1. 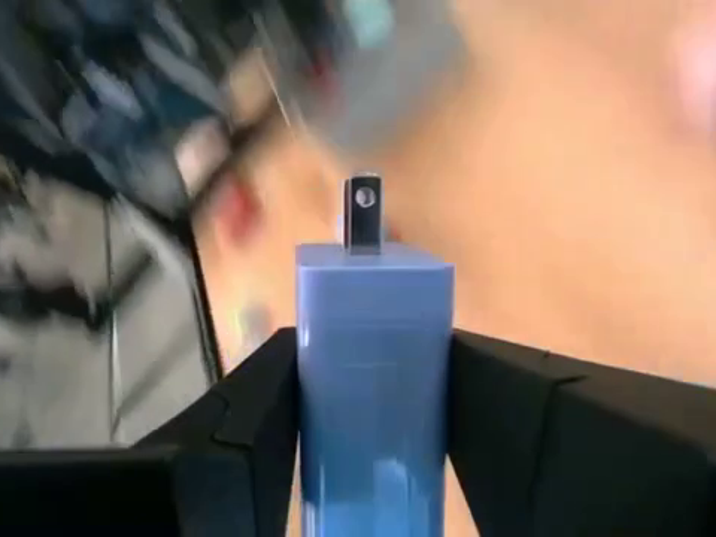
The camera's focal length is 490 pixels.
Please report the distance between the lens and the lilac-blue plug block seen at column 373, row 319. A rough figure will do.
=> The camera is 8 cm from the lilac-blue plug block seen at column 373, row 319.
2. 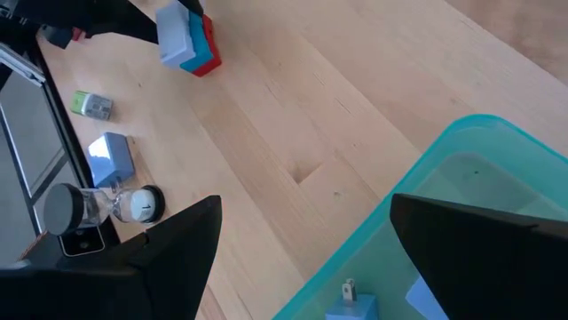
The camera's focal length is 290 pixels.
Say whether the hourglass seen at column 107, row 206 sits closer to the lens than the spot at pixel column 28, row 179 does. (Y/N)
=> Y
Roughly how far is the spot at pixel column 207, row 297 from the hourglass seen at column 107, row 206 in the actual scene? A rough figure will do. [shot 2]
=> Approximately 14 cm.
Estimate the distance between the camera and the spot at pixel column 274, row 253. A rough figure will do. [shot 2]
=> Roughly 26 cm.
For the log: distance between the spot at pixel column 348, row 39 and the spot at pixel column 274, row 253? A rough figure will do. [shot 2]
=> I get 20 cm.
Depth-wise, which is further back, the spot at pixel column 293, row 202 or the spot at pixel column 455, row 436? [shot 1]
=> Farther: the spot at pixel column 293, row 202
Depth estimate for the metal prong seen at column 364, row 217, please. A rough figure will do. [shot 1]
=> It's about 10 cm away.
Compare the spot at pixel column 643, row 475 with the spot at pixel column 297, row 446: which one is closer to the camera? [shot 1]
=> Looks like the spot at pixel column 643, row 475.
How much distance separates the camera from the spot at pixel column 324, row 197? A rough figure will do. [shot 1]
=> Estimated at 56 cm.
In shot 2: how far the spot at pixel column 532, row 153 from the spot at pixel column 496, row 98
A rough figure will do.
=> 4 cm or so.
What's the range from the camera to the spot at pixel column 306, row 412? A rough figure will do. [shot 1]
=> Close to 8 cm.
